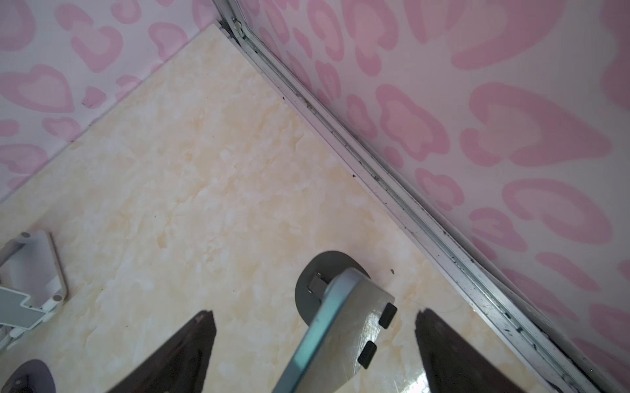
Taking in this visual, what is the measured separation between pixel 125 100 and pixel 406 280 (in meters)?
0.488

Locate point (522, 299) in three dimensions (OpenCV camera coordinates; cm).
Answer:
(24.0, 10.9, 25.2)

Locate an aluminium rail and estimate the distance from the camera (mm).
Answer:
[392,190], 304 mm

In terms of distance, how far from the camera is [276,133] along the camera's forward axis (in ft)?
0.986

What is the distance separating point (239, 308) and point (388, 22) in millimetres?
297

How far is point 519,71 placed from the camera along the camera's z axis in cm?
12.0

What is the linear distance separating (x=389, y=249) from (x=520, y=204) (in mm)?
115

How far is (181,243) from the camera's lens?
286mm

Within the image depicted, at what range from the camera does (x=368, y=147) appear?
32.7 cm

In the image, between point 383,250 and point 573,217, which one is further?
point 383,250

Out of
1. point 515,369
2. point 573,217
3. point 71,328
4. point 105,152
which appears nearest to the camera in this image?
point 573,217

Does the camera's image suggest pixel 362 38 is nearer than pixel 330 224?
Yes

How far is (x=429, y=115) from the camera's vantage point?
0.638 feet

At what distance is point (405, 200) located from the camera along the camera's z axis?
295 mm

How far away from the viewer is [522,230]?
194 mm

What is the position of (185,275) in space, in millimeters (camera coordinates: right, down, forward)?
(-159, 92, 275)

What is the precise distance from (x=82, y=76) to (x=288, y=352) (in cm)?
47.9

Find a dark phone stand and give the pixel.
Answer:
(307, 292)

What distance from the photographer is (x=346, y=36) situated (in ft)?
0.699
